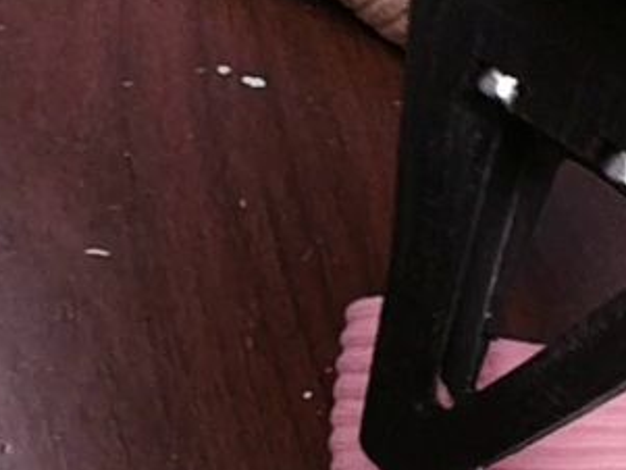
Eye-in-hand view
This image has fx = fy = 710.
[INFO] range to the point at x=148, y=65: 15 cm
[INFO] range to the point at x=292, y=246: 14 cm
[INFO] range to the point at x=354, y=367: 13 cm
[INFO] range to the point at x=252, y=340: 13 cm
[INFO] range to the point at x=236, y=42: 16 cm
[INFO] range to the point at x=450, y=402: 11 cm
